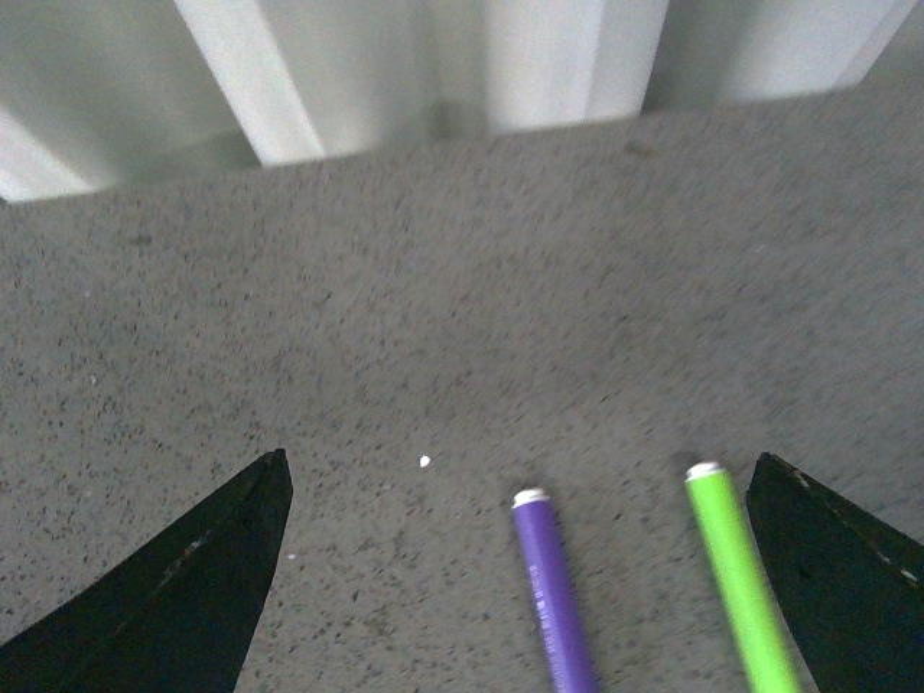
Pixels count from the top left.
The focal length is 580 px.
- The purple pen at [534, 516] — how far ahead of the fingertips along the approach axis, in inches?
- Roughly 3.5 in.
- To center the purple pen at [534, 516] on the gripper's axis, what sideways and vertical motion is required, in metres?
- It's 0.020 m right and 0.100 m down in the gripper's frame.
